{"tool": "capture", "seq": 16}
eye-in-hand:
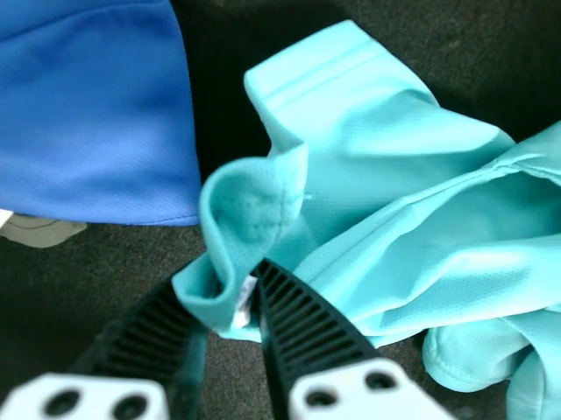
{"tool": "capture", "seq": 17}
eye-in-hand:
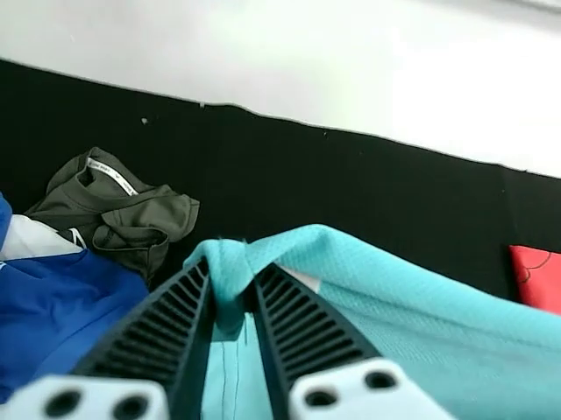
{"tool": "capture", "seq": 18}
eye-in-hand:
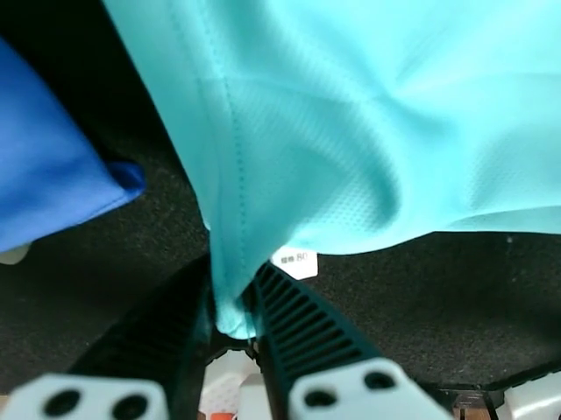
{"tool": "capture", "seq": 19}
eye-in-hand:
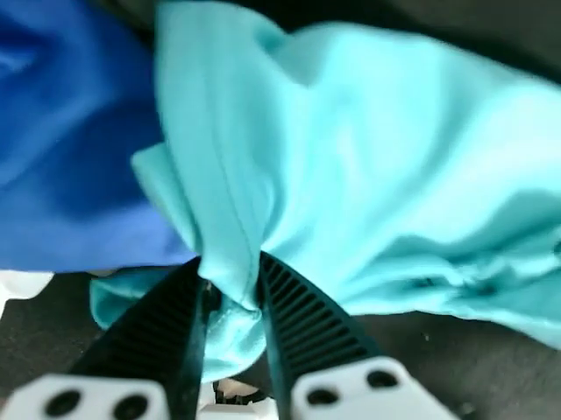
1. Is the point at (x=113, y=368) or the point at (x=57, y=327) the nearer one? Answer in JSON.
{"result": "point at (x=113, y=368)"}
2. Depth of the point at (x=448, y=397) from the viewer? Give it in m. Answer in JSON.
{"result_m": 0.261}
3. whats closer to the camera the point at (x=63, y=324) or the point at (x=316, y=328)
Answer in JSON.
{"result": "point at (x=316, y=328)"}
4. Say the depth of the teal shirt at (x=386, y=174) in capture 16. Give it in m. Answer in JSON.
{"result_m": 0.178}
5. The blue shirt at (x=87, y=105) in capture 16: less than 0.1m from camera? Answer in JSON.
{"result": false}
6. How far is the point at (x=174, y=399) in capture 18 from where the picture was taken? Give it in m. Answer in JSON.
{"result_m": 0.076}
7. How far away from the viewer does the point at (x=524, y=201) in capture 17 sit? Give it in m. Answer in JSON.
{"result_m": 0.465}
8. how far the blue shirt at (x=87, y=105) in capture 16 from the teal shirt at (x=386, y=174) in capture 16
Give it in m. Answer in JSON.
{"result_m": 0.146}
